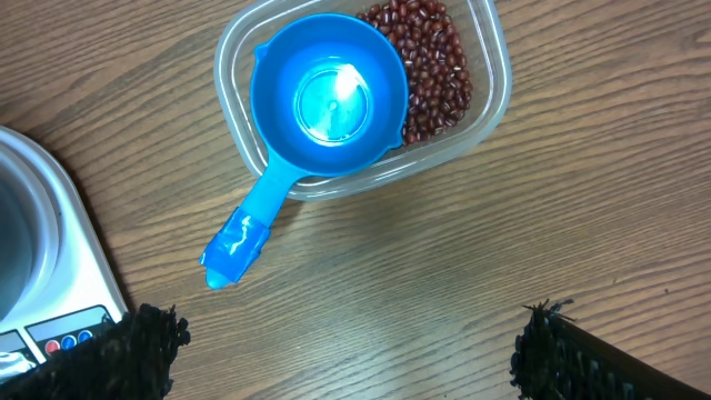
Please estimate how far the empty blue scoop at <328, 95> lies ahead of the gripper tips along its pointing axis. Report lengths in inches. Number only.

6.2

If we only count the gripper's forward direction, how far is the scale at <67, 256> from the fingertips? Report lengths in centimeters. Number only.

15.1

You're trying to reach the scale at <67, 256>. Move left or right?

left

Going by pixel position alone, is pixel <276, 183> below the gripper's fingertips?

no

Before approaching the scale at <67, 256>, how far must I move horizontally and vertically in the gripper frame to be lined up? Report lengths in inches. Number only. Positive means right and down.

(-8.4, 3.1)

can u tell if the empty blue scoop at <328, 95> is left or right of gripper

left

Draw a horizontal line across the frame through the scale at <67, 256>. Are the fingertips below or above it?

below

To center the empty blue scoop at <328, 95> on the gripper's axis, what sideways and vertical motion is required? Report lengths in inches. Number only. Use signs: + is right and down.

(-0.6, -1.5)

